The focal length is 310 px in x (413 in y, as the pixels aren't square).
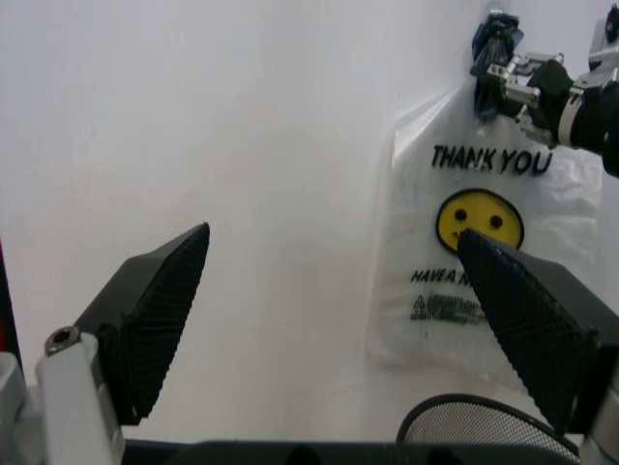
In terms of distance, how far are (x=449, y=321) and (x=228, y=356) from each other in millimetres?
391

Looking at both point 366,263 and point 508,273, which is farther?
point 366,263

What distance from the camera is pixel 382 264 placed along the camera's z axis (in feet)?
1.667

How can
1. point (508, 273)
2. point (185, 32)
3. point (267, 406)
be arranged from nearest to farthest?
point (508, 273), point (185, 32), point (267, 406)

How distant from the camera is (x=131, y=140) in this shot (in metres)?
0.488

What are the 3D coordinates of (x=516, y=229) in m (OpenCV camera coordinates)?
(0.305, -0.007, 0.454)

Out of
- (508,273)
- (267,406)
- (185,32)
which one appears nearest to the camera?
(508,273)

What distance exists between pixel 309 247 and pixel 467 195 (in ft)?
0.860

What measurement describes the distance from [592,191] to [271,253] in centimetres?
46.2

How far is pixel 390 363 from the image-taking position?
561 mm

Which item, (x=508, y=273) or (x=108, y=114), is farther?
(x=108, y=114)

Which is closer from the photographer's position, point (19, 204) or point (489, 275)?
point (489, 275)

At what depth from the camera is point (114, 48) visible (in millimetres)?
461

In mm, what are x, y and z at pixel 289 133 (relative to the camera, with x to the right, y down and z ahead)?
(-26, -118, 487)

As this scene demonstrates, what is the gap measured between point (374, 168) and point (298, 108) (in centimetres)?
13.8

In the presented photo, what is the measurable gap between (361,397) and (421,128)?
370 millimetres

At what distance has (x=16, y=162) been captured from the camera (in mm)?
493

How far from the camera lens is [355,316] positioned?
1.799ft

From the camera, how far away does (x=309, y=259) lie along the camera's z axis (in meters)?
0.528

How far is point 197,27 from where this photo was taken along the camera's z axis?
45.6 centimetres

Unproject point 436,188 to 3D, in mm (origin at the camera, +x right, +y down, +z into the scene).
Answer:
(205, -55, 496)

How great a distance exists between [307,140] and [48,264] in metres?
0.461

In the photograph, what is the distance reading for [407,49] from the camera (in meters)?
0.463
